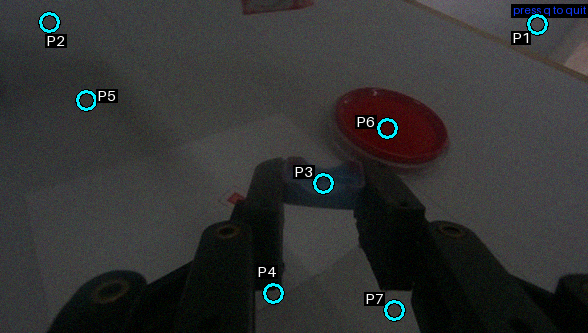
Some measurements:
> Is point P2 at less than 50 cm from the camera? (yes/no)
yes
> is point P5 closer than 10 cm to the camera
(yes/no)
no
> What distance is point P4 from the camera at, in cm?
about 12.6 cm
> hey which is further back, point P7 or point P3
point P7
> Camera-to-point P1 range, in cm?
about 128.5 cm
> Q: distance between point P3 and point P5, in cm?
about 19.0 cm
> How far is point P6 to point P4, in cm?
about 12.5 cm
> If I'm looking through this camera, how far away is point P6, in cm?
about 19.6 cm
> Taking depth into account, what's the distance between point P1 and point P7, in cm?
about 167.2 cm
